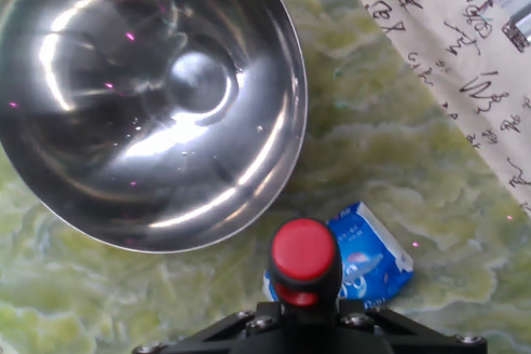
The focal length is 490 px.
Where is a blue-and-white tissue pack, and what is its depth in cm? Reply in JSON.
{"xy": [376, 260], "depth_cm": 50.2}
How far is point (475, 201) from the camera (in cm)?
51.9
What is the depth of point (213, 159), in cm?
49.8
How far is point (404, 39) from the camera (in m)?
0.489
